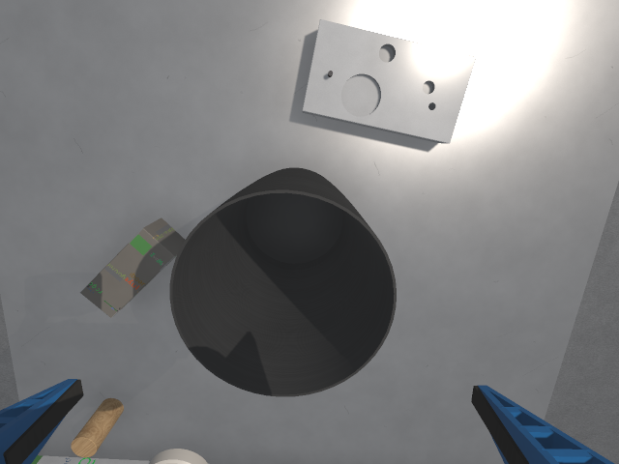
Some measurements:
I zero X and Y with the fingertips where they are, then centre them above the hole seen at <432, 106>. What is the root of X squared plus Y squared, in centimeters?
16

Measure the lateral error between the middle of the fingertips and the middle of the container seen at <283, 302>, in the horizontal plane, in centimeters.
2

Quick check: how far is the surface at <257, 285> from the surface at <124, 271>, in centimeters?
15

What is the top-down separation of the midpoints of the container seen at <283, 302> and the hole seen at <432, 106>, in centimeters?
18

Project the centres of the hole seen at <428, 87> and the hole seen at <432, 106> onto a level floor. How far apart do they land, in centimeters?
2

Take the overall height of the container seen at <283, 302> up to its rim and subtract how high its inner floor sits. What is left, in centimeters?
21

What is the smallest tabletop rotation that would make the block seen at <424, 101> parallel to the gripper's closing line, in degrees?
12

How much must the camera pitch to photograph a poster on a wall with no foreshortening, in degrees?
75

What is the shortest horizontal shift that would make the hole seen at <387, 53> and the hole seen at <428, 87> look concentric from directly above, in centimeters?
5

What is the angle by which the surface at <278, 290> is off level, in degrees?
88

